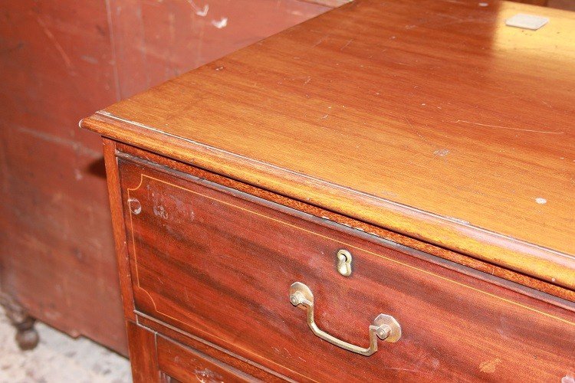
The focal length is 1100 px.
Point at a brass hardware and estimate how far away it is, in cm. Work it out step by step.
Pixel: (375, 329)
Edges: (290, 300), (396, 341)
Apparent span = √((396 - 290)² + (341 - 300)²) = 114 px
Physical span ≈ 10.3 cm
Distance = focal length × physical span / apparent span = 1100 × 10.3 / 114 = 99.4 cm
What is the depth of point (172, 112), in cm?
105.9
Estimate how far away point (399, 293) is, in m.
0.969
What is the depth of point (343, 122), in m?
1.042
